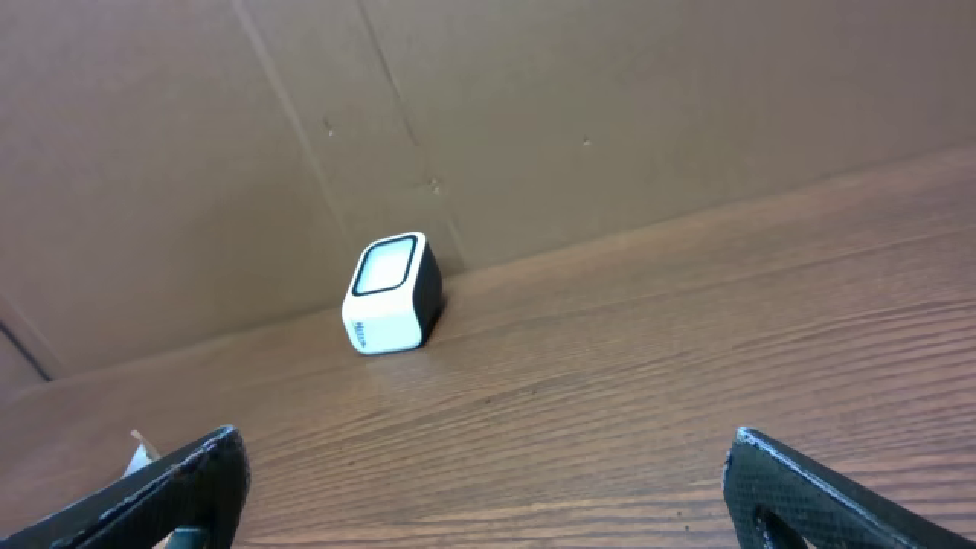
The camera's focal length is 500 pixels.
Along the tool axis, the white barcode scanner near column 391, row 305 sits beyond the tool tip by 38.1 cm.
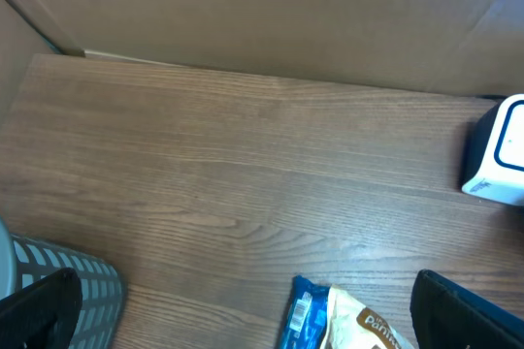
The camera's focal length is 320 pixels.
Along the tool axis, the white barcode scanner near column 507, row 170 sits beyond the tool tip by 28.2 cm.
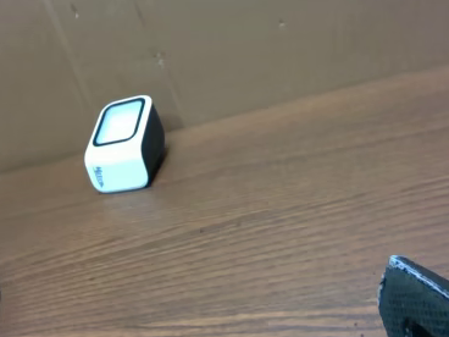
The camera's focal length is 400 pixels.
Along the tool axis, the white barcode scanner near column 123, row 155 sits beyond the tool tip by 38.2 cm.
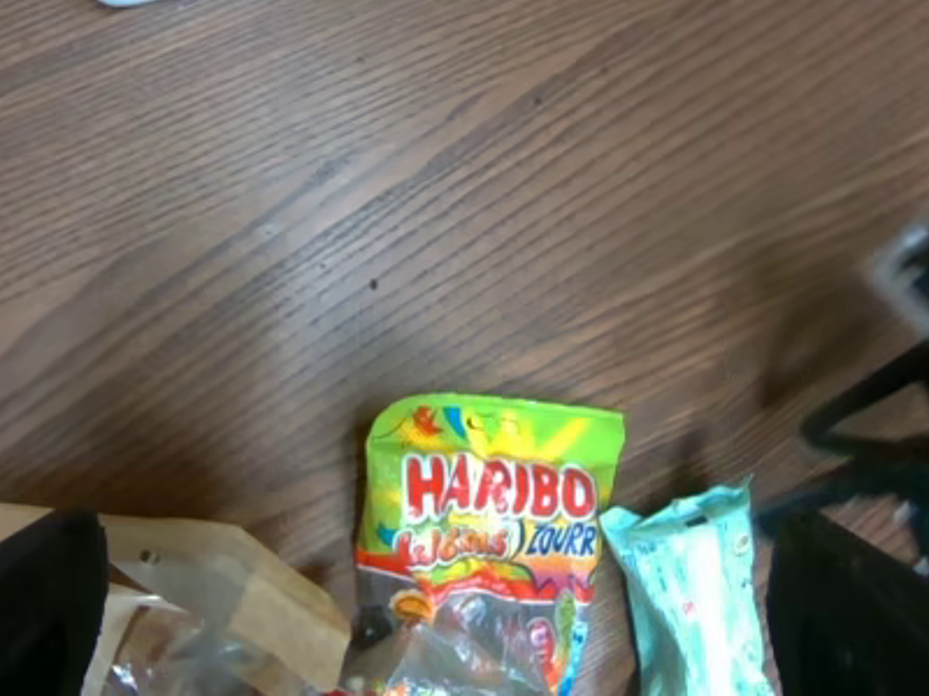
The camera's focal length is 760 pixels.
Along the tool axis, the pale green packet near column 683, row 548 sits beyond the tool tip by 18.0 cm.
